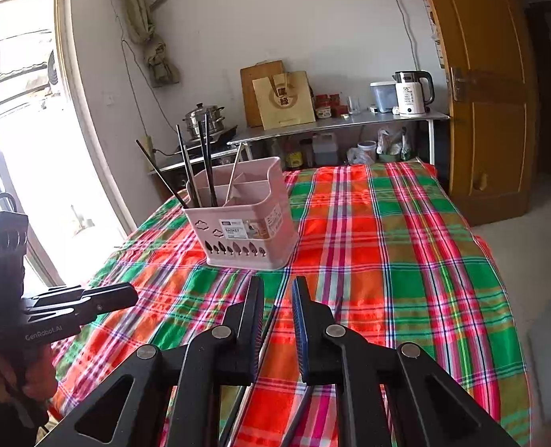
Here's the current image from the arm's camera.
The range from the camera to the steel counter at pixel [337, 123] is 116 centimeters.
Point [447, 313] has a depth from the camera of 21 centimeters.
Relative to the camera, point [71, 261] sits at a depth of 223 centimeters.
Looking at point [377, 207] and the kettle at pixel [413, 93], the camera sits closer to point [377, 207].
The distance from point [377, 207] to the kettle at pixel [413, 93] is 91 centimeters.
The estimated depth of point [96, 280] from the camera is 44 centimeters.
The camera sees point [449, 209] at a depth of 36 centimeters.
